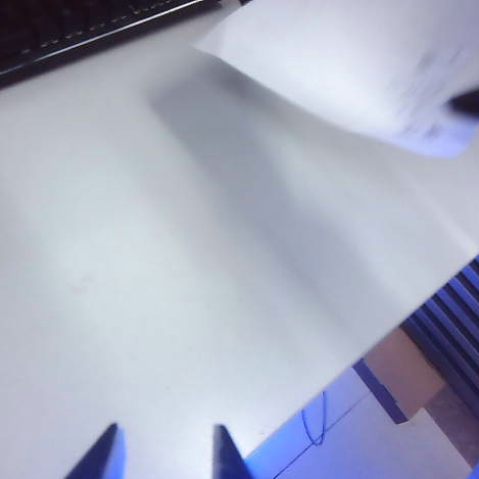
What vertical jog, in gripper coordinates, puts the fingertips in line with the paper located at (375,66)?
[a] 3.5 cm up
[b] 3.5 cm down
a
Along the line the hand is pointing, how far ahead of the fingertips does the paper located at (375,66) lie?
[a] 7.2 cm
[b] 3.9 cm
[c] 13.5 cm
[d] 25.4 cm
d
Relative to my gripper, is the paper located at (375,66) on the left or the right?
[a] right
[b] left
a
